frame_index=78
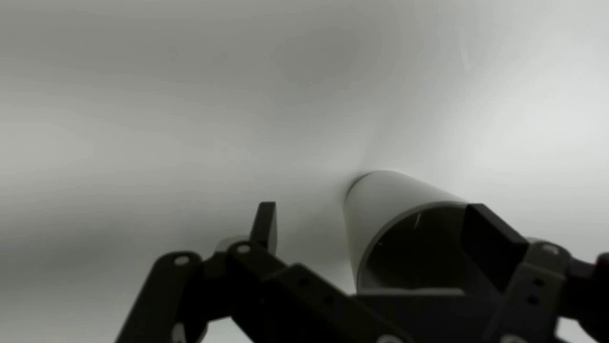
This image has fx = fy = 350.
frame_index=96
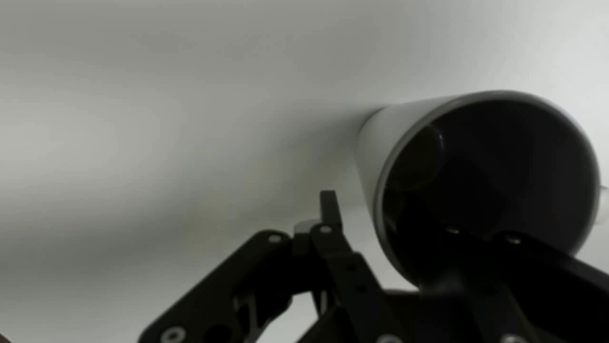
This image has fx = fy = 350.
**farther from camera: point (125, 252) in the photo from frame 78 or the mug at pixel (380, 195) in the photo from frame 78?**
point (125, 252) in the photo from frame 78

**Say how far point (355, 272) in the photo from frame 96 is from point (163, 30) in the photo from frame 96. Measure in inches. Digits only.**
8.1

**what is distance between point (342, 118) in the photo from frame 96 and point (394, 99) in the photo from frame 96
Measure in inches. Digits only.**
1.5

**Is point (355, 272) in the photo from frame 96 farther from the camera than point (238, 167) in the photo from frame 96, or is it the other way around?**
point (238, 167) in the photo from frame 96

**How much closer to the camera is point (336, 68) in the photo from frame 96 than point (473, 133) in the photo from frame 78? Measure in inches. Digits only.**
1.7

